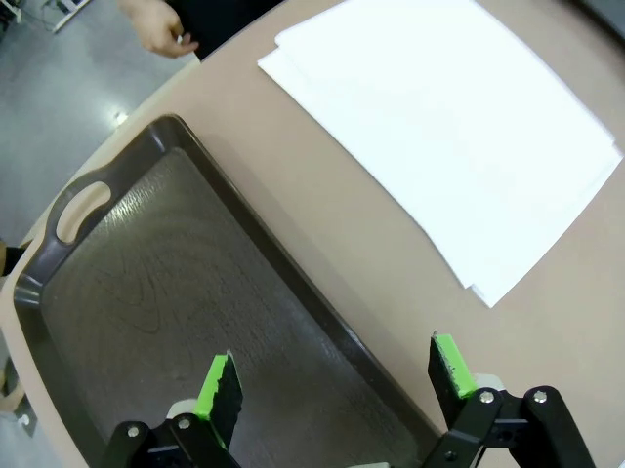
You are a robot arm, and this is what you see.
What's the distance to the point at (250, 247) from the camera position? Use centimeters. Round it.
27cm
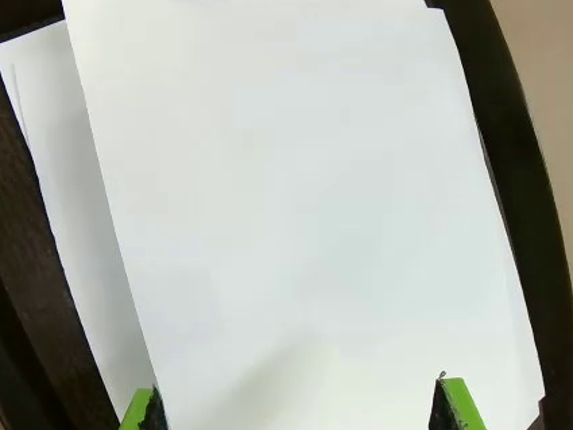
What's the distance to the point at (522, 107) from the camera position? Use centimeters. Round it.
25cm
